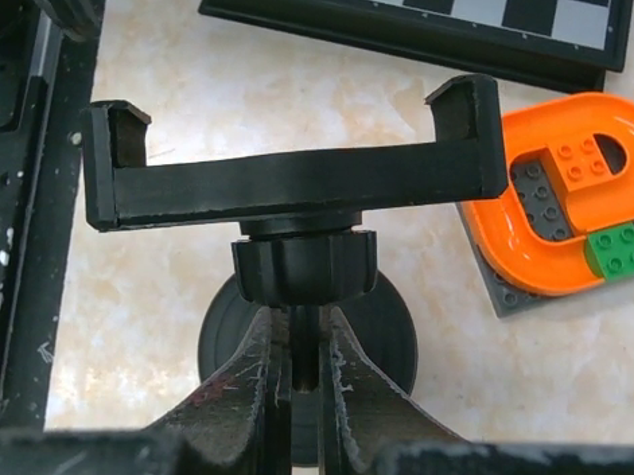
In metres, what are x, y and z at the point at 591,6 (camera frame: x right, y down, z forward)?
(0.195, -0.164, 0.411)

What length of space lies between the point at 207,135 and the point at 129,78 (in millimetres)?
81

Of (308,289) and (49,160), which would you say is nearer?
(308,289)

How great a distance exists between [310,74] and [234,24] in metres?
0.08

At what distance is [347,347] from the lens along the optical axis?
11.4 centimetres

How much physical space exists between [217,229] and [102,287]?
0.09m

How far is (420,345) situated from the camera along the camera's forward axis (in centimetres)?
37.7

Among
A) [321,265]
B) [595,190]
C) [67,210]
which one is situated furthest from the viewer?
[67,210]

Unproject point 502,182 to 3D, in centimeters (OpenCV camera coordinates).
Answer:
(3.4, -1.0, 10.6)

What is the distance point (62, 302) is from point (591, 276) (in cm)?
34.8

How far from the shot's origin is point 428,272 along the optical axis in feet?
1.29

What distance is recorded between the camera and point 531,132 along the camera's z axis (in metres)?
0.39

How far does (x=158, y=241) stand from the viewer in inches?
15.97

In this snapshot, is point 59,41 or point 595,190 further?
point 59,41

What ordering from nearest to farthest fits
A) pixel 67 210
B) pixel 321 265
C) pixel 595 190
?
pixel 321 265 → pixel 595 190 → pixel 67 210

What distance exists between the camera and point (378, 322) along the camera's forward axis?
31.2 centimetres

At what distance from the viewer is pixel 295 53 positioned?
45.0 cm

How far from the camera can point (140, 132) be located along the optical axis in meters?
0.12

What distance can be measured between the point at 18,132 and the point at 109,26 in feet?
0.36

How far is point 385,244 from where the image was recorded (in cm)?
39.9

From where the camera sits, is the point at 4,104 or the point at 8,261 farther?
the point at 4,104

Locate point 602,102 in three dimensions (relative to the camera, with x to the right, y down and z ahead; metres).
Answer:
(0.195, -0.092, 0.395)

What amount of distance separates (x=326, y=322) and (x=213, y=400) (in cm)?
4.4
